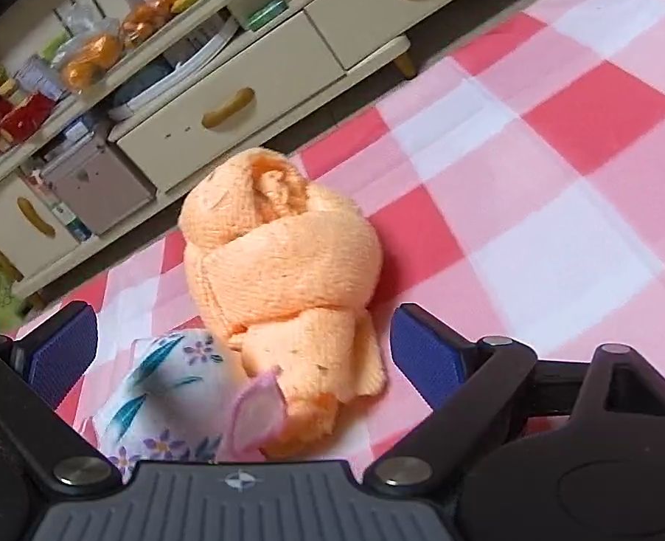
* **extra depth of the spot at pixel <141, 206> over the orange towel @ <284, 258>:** 104 centimetres.
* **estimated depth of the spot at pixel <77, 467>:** 6 centimetres.
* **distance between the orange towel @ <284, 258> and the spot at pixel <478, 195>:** 9 centimetres.
